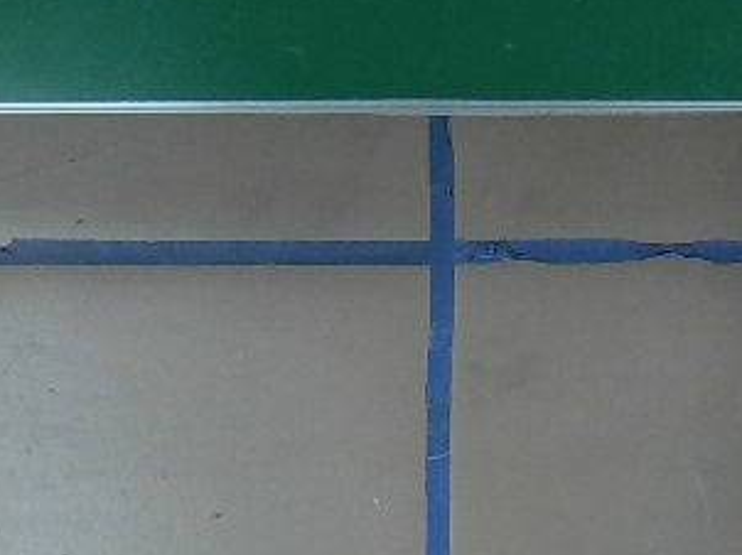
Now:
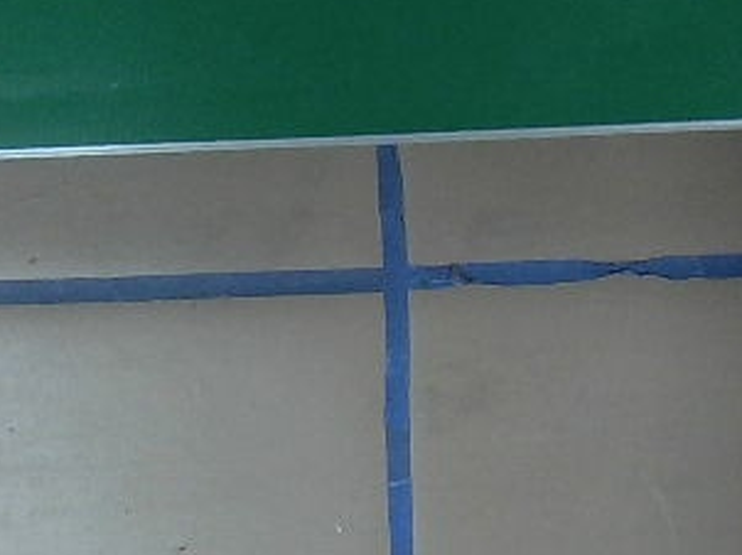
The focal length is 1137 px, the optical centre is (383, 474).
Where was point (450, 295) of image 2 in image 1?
[497, 271]
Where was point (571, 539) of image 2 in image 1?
[606, 519]
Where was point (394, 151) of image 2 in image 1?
[445, 123]
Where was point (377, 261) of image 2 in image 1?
[424, 234]
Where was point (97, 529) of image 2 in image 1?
[133, 493]
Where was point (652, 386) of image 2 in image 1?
[693, 369]
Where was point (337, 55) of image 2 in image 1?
[403, 20]
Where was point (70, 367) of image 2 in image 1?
[112, 329]
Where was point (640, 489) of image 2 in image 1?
[676, 472]
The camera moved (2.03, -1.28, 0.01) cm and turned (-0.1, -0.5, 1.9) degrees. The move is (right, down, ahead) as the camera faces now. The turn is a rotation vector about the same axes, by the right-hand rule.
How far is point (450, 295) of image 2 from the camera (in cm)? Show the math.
Same point in image 1: (497, 271)
Lens distortion: small
Without the rotation = (497, 271) rotated by (0.1, 0.5, -1.9) degrees = (500, 265)
Disparity in x = 500 - 450 = 50 px
Pixels from centre = 500 - 383 = 117 px
Depth = (focal length · move right - pixels from centre · move ahead) / disparity = (1137 · 2.03 - 117 · 0.01) / 50 = (2308.11 - 1.17) / 50 = 2306.94 / 50 = 46.1 cm
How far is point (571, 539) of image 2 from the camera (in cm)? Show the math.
Same point in image 1: (606, 519)
Lens distortion: small
Without the rotation = (606, 519) rotated by (0.1, 0.5, -1.9) degrees = (618, 509)
Disparity in x = 618 - 571 = 47 px
Pixels from centre = 618 - 383 = 235 px
Depth = (focal length · move right - pixels from centre · move ahead) / disparity = (1137 · 2.03 - 235 · 0.01) / 47 = (2308.11 - 2.35) / 47 = 2305.76 / 47 = 49.1 cm
